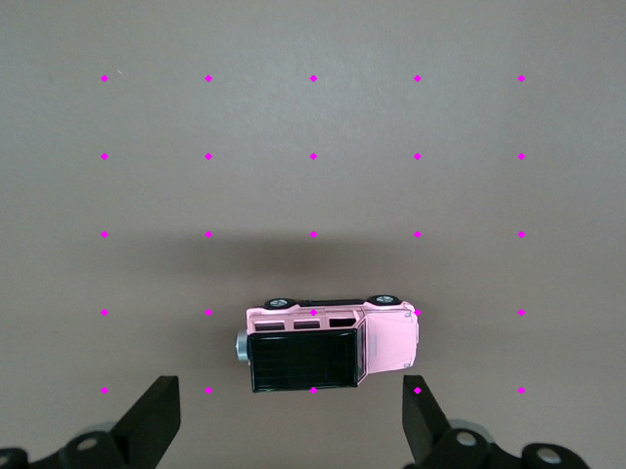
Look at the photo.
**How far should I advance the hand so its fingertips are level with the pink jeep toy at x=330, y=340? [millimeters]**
82

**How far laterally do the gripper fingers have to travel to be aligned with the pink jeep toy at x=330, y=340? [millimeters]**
19 to the right

